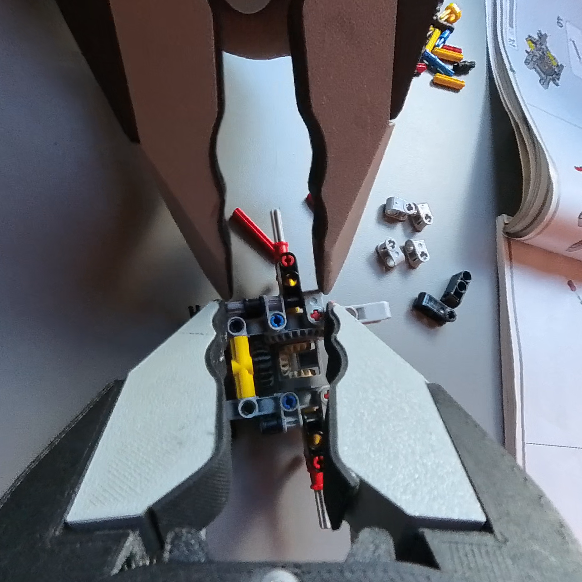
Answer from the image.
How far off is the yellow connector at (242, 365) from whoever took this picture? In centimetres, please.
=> roughly 13.7 cm
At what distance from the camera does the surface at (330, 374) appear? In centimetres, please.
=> roughly 11.6 cm
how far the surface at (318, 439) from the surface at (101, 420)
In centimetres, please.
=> roughly 8.7 cm
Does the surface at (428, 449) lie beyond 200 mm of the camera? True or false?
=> false
